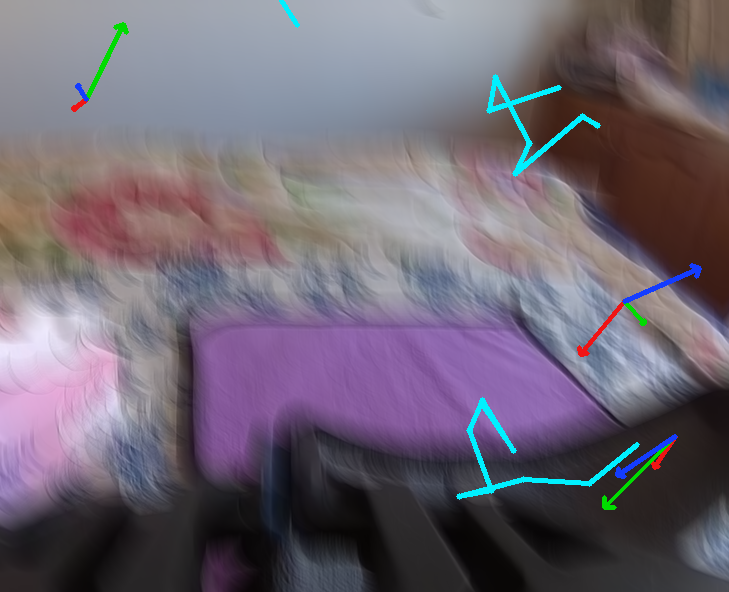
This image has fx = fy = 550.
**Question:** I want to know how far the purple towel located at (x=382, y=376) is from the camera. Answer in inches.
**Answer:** 14.2 inches

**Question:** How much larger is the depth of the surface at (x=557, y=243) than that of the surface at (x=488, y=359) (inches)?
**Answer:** 15.2 inches

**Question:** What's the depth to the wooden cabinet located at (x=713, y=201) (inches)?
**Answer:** 47.1 inches

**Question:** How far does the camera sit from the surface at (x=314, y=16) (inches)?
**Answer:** 57.9 inches

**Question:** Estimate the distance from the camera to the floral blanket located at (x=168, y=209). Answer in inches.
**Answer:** 25.4 inches

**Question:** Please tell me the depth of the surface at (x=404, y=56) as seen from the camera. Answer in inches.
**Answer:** 63.5 inches

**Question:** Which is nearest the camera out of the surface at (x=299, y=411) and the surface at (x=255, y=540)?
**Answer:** the surface at (x=255, y=540)

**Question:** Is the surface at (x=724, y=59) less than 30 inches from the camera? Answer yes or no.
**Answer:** no

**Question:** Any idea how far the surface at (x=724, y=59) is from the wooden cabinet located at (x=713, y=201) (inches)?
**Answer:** 25.7 inches

